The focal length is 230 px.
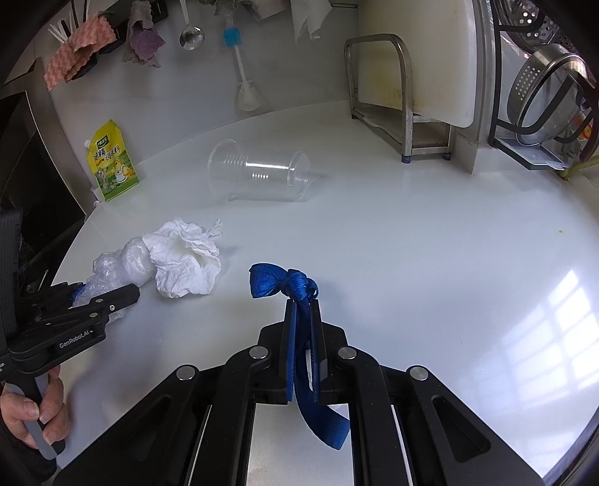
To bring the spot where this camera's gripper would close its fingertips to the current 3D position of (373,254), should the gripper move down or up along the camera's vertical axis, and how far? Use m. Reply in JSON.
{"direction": "up", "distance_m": 0.037}

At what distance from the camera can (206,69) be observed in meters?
0.30

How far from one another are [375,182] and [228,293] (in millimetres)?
186

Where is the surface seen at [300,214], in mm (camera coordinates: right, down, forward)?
(0, -39, 219)

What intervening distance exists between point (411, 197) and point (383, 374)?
7.57 inches

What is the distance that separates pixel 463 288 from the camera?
0.449 ft

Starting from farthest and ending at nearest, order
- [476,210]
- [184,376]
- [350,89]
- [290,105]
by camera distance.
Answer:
[290,105] > [350,89] > [476,210] > [184,376]

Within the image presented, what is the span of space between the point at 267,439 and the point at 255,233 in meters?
0.17

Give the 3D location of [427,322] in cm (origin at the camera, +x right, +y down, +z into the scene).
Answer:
(8.3, 4.4, 12.9)

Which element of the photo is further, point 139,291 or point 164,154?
point 164,154

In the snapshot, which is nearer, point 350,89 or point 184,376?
point 184,376

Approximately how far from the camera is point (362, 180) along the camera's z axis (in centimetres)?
24.1

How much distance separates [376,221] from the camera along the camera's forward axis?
195 millimetres

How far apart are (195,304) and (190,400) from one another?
0.13 meters

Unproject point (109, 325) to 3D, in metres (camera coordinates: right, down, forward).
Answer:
(-0.196, 0.073, 0.168)

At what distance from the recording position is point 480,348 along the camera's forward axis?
0.11 metres

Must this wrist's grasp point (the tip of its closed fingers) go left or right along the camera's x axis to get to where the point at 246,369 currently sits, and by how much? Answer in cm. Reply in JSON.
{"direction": "left", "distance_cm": 1.9}

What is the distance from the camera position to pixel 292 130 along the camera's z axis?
15.37 inches

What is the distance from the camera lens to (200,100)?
341 mm

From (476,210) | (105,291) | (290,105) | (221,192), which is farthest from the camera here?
(290,105)

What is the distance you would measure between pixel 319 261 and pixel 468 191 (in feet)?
0.63

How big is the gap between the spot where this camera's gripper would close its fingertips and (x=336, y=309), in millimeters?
30

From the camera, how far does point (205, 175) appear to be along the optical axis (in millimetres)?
330

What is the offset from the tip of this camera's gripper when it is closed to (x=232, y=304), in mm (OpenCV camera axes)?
(-52, 0, 36)

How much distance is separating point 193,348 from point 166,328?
0.119 ft

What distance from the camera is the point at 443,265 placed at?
0.502ft

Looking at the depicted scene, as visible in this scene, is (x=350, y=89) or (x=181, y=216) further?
(x=350, y=89)
